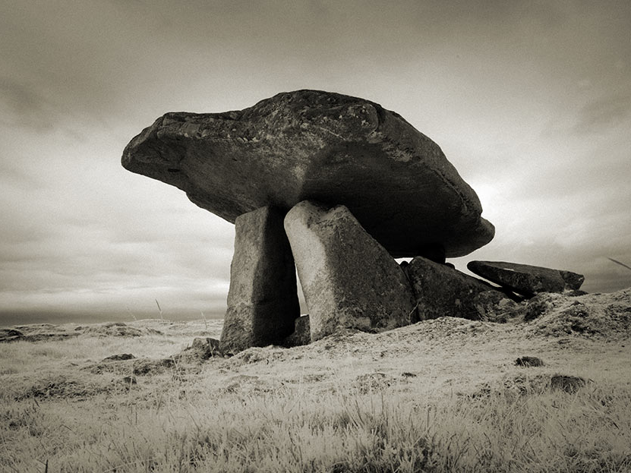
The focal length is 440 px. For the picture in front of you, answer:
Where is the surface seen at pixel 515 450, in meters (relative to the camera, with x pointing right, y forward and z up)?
(0.86, 1.87, -0.92)

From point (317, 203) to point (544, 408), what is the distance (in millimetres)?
5468

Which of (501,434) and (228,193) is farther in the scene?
(228,193)

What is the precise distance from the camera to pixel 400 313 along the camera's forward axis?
6.57 metres

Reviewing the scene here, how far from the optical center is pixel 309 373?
4.07 meters

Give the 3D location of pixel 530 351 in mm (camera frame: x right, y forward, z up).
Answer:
(2103, 4284, -1127)

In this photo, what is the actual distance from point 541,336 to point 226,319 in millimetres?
4756

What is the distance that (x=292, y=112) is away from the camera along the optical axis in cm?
615

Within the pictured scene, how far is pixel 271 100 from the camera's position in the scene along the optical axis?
6.53 meters

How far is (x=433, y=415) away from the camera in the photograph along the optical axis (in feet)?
7.32

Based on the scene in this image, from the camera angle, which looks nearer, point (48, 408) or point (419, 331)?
point (48, 408)

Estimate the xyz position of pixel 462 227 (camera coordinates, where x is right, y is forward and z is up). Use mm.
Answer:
(3064, 9153, 194)

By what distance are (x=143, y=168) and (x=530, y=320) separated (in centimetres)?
665

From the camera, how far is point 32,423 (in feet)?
11.0

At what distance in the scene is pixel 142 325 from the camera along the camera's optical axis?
1770 cm

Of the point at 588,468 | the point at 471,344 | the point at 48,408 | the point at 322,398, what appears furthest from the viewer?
the point at 471,344

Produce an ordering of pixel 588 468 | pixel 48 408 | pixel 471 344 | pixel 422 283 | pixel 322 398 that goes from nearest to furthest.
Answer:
pixel 588 468 < pixel 322 398 < pixel 48 408 < pixel 471 344 < pixel 422 283

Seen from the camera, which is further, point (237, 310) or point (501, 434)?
point (237, 310)

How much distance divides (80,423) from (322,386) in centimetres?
179

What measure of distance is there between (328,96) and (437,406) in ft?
15.5

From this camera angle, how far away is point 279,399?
2.97 meters

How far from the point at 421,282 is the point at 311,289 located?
1.88 meters

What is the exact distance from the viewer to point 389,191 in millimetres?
7518
